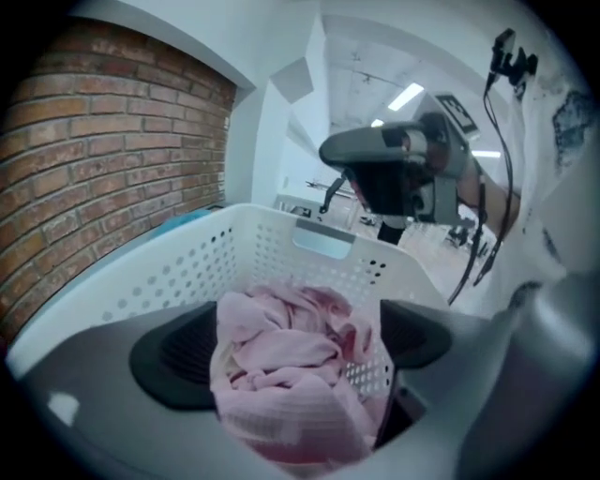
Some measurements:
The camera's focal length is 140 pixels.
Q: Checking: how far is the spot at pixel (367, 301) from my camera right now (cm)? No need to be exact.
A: approximately 19 cm
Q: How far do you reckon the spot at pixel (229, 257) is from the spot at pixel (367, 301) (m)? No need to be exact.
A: approximately 0.22 m
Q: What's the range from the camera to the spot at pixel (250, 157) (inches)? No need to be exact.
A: approximately 27 in
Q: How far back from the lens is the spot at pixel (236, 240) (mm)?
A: approximately 198 mm
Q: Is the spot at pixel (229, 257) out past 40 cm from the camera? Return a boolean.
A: false
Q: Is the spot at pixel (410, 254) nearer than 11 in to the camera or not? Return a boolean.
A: true
